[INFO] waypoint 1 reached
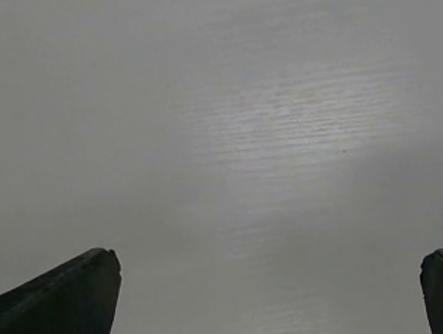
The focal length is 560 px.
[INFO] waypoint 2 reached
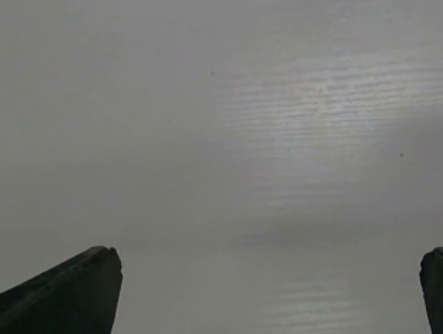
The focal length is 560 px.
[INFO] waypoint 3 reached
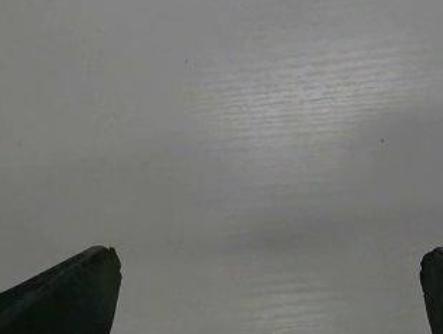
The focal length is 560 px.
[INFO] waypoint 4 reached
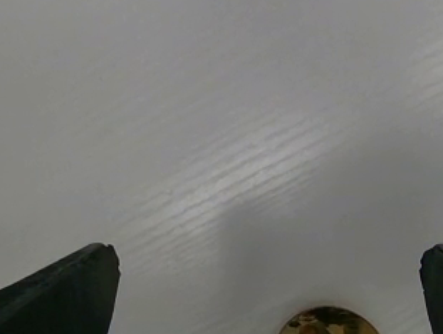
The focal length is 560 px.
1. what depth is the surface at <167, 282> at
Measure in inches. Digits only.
9.2
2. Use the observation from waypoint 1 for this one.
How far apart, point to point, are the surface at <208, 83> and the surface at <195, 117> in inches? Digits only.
0.7
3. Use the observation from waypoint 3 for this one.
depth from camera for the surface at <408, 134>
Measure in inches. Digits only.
8.9
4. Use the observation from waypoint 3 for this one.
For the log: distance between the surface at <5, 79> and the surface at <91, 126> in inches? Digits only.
1.9
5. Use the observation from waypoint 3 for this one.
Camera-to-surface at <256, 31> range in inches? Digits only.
9.4
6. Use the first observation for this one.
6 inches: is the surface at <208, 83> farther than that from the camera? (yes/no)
Yes.
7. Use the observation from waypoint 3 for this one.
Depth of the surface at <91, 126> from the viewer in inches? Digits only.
10.3
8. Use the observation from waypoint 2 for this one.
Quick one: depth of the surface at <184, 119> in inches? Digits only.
10.2
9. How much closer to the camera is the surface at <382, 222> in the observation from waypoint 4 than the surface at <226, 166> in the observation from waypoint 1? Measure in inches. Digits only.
2.1
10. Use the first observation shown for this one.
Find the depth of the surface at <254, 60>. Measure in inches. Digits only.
10.5
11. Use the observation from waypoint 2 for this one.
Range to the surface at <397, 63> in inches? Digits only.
9.0
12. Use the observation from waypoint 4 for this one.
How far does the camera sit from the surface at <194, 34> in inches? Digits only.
9.2
